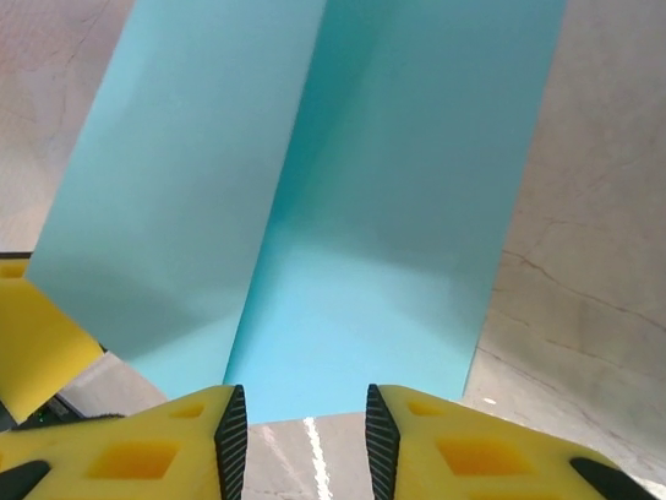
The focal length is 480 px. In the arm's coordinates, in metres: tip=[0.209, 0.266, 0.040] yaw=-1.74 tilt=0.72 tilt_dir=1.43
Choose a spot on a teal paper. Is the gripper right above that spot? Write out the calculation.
Teal paper: pixel (370, 292)
Spot straight below the gripper: (395, 326)
Gap right in the image ≈ -0.008 m
Gap up in the image ≈ 0.007 m
Image right, in the arm's axes = (cos(yaw), sin(yaw)) = (cos(-1.74), sin(-1.74)) = (-0.168, -0.986)
Image up, in the arm's axes = (-sin(yaw), cos(yaw)) = (0.986, -0.168)
Move = gap right * image right + gap up * image up = -0.008 * (-0.168, -0.986) + 0.007 * (0.986, -0.168) = (0.008, 0.007) m
Target = tip + move = (0.209, 0.266) + (0.008, 0.007) = (0.217, 0.273) m
Length of the move = sqrt(0.008^2 + 0.007^2) = 0.011 m
Lined up (within 0.02 m)? 0.011 < 0.02, so yes
